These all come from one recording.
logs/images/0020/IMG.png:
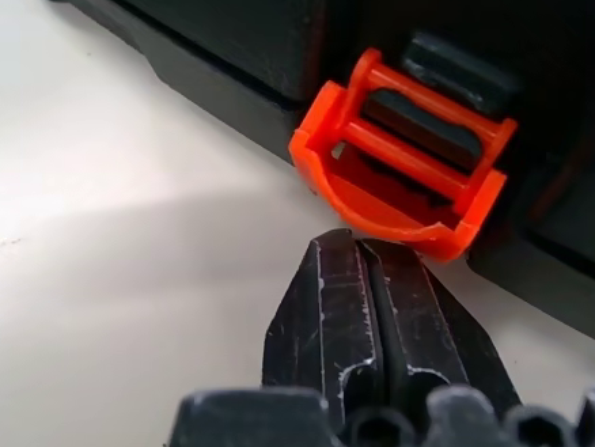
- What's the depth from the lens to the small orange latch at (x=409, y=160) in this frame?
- 7.4 centimetres.
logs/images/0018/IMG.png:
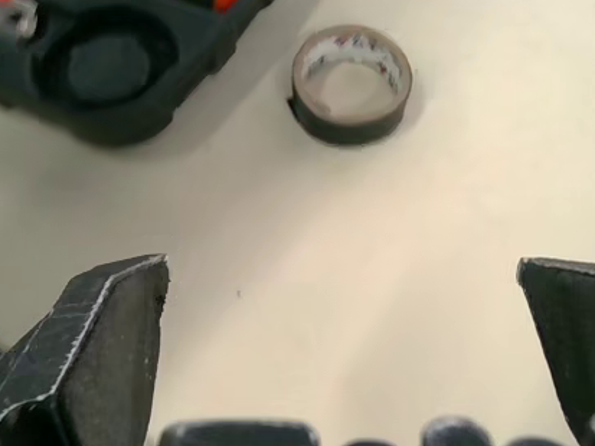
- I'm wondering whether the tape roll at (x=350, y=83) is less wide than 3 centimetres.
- No.
